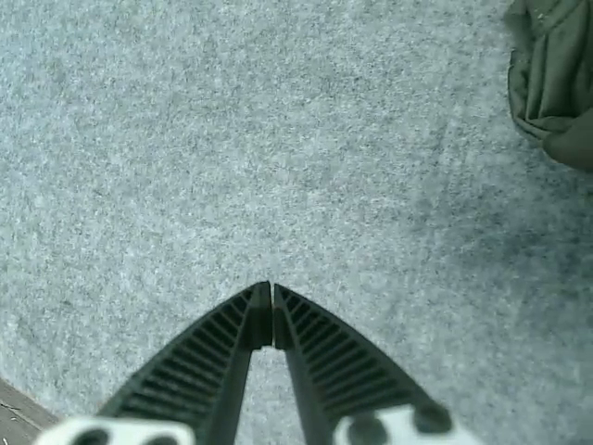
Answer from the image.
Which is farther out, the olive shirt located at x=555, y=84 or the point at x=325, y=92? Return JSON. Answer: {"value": "point at x=325, y=92"}
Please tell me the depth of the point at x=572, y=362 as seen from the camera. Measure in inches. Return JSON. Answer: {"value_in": 7.3}
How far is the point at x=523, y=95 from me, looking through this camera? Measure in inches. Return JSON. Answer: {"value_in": 7.8}
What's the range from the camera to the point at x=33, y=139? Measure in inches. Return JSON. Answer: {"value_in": 12.5}
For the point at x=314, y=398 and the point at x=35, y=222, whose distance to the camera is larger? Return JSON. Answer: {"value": "point at x=35, y=222"}
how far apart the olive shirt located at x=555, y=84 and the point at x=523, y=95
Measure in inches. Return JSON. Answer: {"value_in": 0.7}
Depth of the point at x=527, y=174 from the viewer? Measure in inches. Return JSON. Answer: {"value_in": 7.8}
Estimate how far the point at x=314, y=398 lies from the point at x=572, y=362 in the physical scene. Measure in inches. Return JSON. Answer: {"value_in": 6.2}
